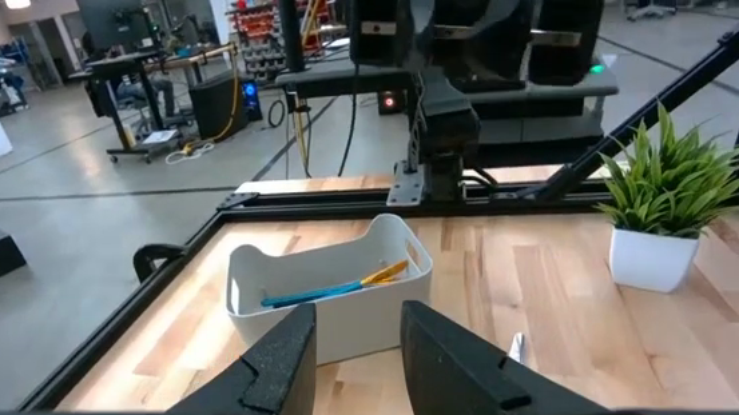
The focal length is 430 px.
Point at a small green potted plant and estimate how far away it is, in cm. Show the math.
Pixel: (678, 184)
Edge pixels: (612, 274), (698, 127)
Size in pixels = √((698 - 612)² + (274 - 127)²) = 170 px
Actual size ≈ 15.3 cm
Distance from the camera = focal length · actual size / size in pixels = 430 · 15.3 / 170 = 38.7 cm
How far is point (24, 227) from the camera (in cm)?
368.6
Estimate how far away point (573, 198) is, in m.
0.60
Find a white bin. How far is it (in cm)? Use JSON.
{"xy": [357, 314], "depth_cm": 39.2}
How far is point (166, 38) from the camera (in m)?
4.90
